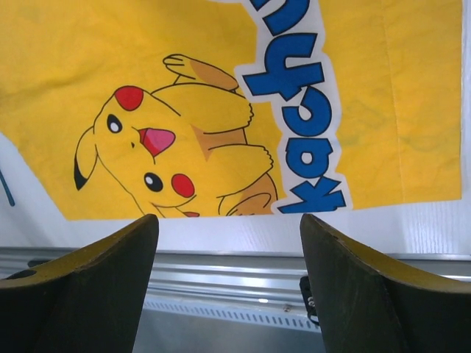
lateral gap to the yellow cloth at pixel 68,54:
179 millimeters to the left
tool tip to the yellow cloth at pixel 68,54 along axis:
226 millimeters
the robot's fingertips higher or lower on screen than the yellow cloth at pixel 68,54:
lower
